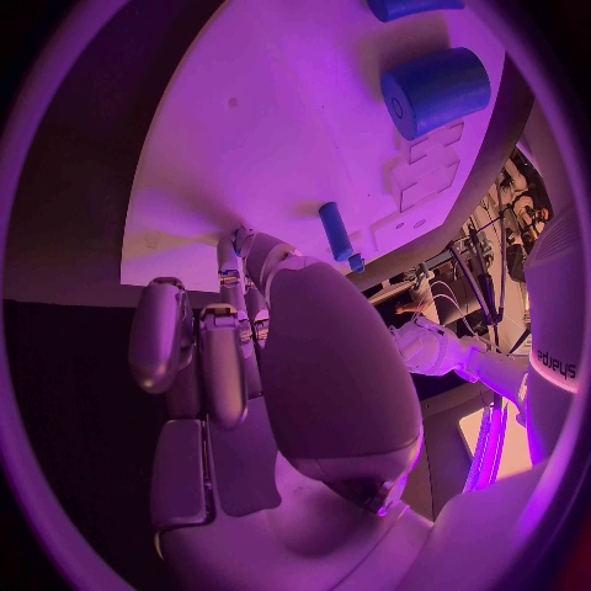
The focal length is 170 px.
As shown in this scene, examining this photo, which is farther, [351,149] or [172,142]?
[351,149]

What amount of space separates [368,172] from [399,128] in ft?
0.179

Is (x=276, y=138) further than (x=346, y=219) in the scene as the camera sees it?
No

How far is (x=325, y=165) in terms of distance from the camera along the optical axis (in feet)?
0.328

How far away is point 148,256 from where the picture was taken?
4.68 inches

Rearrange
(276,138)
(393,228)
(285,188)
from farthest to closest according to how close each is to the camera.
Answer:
(393,228) > (285,188) > (276,138)

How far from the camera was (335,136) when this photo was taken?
0.275ft

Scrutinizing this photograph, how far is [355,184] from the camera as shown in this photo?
0.416 ft

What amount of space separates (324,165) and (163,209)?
0.370ft

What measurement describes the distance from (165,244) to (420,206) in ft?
0.944

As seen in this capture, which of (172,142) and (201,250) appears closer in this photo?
(172,142)

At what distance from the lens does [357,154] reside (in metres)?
0.099

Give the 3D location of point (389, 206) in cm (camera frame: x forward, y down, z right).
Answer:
(16.8, -8.5, 11.9)

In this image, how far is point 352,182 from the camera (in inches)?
4.92

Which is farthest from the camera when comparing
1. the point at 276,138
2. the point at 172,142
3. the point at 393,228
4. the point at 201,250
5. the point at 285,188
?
the point at 393,228

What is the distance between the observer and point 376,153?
0.325 feet

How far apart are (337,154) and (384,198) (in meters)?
0.090

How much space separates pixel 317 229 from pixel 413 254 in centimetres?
41.5

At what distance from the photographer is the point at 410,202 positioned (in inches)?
5.17

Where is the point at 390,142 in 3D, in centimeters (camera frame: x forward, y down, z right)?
(9.0, -9.1, 7.5)

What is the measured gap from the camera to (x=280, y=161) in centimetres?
9.0

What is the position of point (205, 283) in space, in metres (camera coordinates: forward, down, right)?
(0.206, -0.012, -0.116)

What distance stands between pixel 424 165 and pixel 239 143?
5.55 inches
